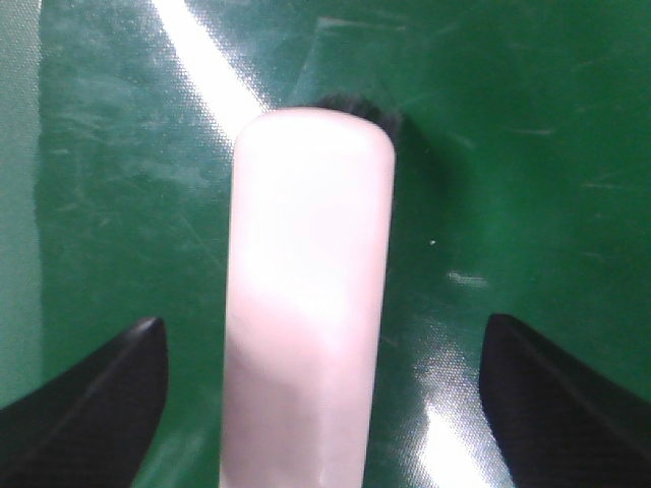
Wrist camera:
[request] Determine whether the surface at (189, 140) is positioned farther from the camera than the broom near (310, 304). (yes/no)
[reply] Yes
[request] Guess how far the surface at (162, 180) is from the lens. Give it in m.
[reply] 0.179 m
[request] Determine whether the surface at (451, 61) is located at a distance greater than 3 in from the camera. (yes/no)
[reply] Yes
